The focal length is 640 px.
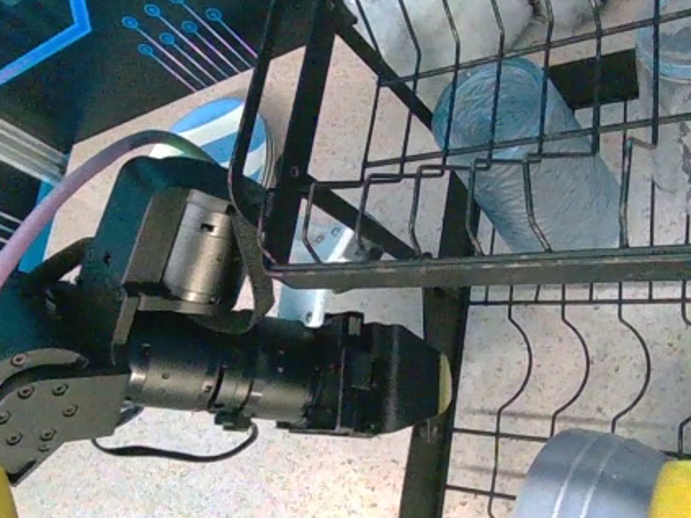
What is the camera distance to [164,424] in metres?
0.622

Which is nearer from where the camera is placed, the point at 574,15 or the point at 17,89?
the point at 574,15

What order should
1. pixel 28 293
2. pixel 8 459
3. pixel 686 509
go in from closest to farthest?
pixel 686 509
pixel 8 459
pixel 28 293

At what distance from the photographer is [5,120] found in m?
0.892

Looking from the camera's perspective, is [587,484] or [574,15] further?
[574,15]

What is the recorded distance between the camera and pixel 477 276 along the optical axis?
0.221 m

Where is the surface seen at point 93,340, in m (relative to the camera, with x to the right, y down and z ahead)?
(-0.111, 0.036, 0.278)

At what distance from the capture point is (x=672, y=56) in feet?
1.013

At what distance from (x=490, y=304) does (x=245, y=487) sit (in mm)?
263

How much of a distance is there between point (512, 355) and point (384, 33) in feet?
0.899

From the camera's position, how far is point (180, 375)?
0.296 metres

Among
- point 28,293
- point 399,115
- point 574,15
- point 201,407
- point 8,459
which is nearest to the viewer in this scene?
point 8,459

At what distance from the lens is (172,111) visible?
820mm

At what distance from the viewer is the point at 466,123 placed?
34.2cm

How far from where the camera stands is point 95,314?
0.279 metres

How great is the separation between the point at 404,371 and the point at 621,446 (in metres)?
0.112

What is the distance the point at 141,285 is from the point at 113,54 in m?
0.581

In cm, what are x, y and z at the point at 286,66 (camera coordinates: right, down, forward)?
(-6.7, -21.8, 72.0)

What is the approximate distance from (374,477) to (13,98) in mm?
709

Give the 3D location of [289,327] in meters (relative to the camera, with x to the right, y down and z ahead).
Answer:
(-0.030, 0.037, 0.341)

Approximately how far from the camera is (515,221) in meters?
0.399

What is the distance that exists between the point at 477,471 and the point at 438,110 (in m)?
0.245

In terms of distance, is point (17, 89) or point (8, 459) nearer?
point (8, 459)
